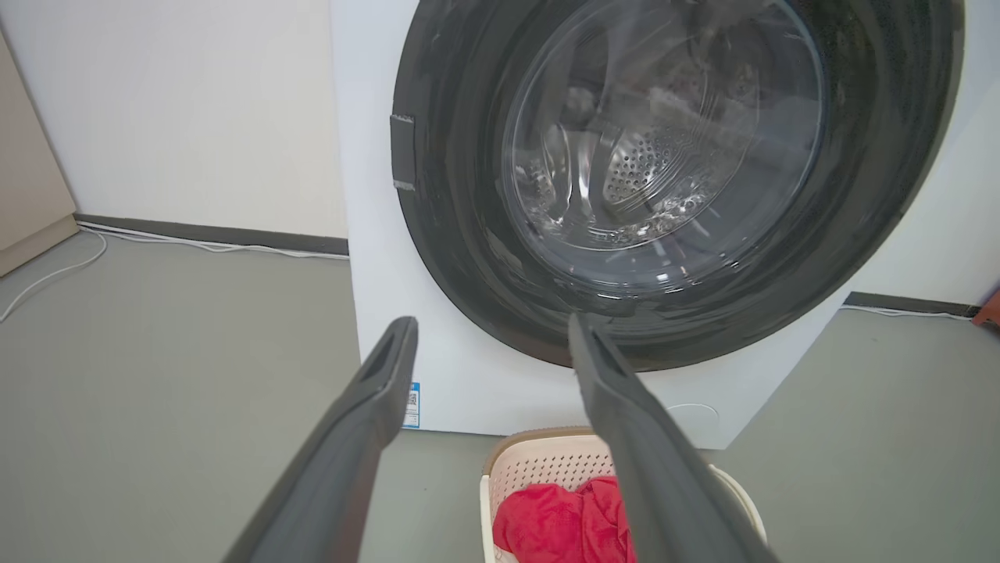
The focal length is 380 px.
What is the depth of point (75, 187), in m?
0.979
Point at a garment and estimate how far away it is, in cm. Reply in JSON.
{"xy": [564, 526], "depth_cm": 47.1}
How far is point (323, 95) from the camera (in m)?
0.813
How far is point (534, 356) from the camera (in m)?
0.470
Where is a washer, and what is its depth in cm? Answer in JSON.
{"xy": [641, 163], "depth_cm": 40.7}
